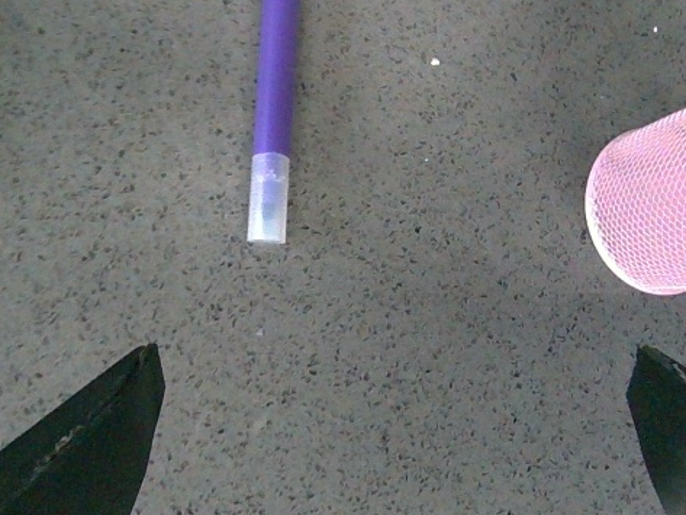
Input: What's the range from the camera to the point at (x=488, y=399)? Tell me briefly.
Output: Estimated at 245 mm.
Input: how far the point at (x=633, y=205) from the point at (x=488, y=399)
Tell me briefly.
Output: Just about 100 mm.
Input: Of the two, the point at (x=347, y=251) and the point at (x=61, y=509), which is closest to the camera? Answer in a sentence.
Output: The point at (x=61, y=509) sits closer.
